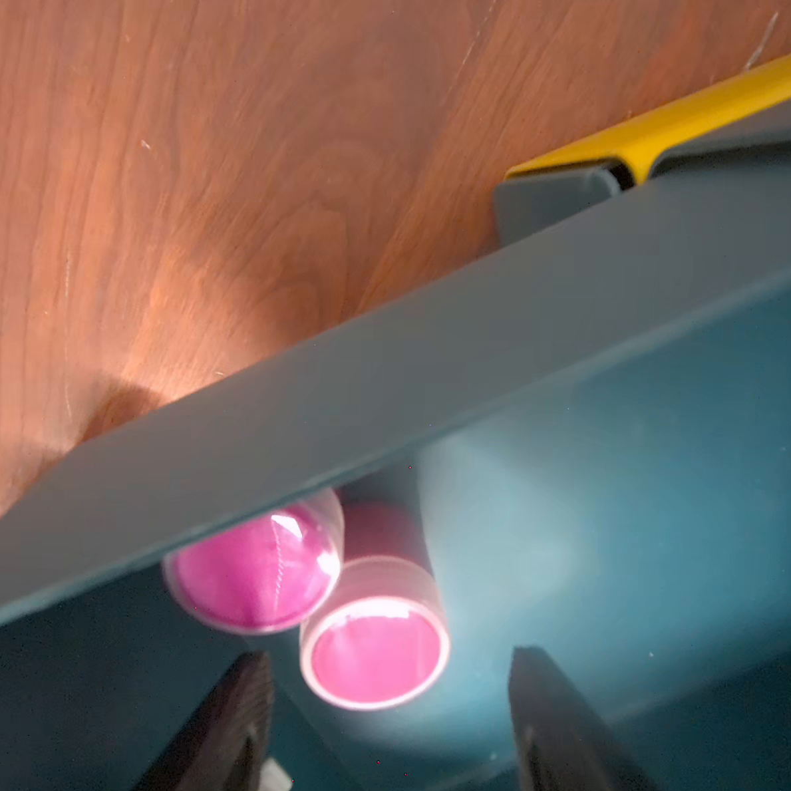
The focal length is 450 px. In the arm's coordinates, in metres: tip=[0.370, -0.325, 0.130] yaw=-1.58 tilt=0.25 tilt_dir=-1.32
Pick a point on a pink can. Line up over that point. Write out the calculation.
Pink can: pixel (374, 650)
Spot straight below the gripper: (391, 650)
Error right in the picture ≈ -0.004 m
Error up in the picture ≈ 0.000 m
Picture right, in the arm's axes = (cos(yaw), sin(yaw)) = (cos(-1.58), sin(-1.58)) = (-0.009, -1.000)
Picture up, in the arm's axes = (-sin(yaw), cos(yaw)) = (1.000, -0.009)
Move = error right × picture right + error up × picture up = -0.004 × (-0.009, -1.000) + 0.000 × (1.000, -0.009) = (0.000, 0.004) m
Target = tip + move = (0.370, -0.325) + (0.000, 0.004) = (0.370, -0.321) m
Distance to move = √(0.000² + 0.004²) = 0.004 m
Lined up before the move (within 0.02 m)? 0.004 < 0.02, so yes
